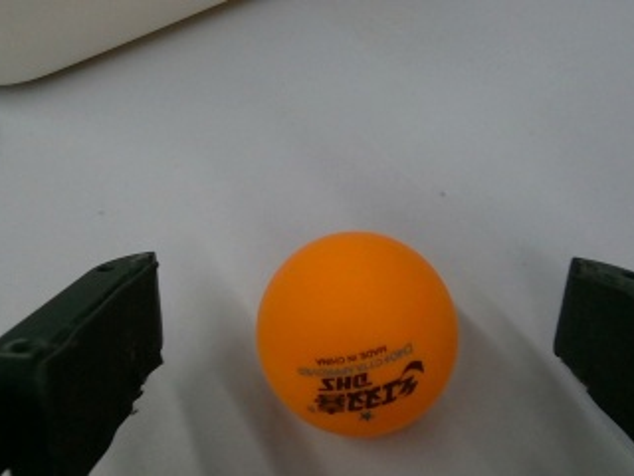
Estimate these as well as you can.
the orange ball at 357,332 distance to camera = 72 mm
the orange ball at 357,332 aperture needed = 36 mm
